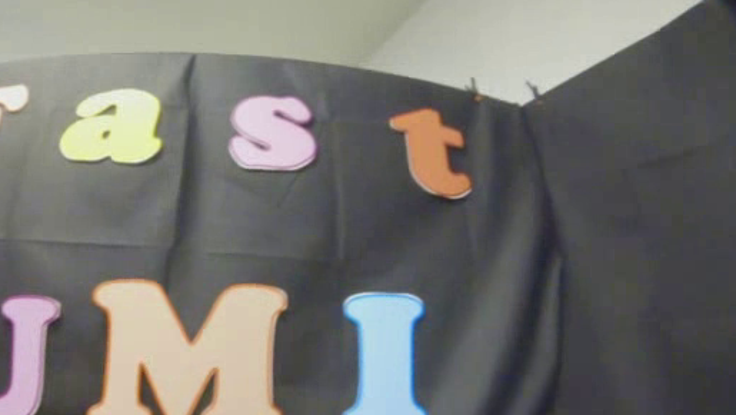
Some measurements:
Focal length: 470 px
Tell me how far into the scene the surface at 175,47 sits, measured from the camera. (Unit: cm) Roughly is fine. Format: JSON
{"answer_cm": 232}

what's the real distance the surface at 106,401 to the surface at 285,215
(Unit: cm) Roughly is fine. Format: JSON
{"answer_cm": 54}

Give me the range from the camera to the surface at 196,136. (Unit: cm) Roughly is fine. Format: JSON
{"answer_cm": 99}

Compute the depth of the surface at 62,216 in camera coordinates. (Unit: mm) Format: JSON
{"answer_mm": 807}

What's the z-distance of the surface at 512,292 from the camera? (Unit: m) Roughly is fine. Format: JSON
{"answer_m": 0.96}

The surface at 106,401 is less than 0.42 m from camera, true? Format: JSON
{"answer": false}

